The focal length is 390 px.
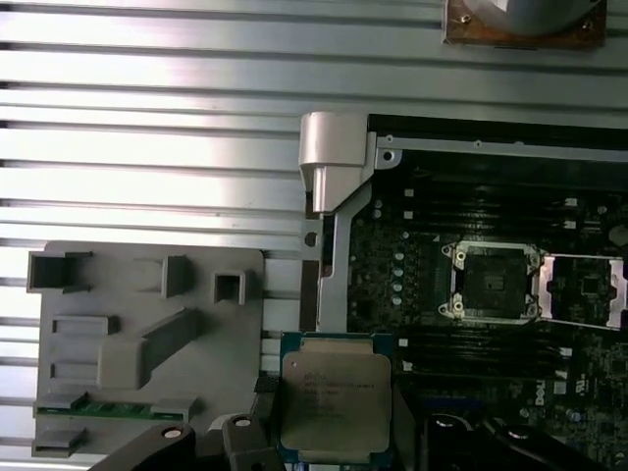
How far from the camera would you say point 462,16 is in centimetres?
38.0

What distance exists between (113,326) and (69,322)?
0.133ft

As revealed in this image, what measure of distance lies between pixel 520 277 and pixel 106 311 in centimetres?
39.9

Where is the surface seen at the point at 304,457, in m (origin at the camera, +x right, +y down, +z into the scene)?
(-0.003, 0.084, 0.149)

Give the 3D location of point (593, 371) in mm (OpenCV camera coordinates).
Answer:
(264, 124, 362)

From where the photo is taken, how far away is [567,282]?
14.31 inches

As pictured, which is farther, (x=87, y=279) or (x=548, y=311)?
(x=87, y=279)

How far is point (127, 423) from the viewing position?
37.9 cm

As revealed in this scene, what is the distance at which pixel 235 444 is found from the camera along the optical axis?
96 millimetres

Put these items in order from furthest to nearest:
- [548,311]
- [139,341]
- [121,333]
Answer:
[121,333] → [548,311] → [139,341]

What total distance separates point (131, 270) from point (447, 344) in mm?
312

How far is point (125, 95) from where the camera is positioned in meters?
0.393

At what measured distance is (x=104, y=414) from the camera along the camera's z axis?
356mm

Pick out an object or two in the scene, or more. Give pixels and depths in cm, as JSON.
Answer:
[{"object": "green memory stick", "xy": [117, 405], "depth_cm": 37.2}, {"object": "cpu", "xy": [336, 397], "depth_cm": 14.9}]

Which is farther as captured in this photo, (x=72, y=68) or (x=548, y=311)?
(x=72, y=68)

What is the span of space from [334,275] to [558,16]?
337 mm

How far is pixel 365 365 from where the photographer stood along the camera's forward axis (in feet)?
0.493

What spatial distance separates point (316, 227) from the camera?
0.232m
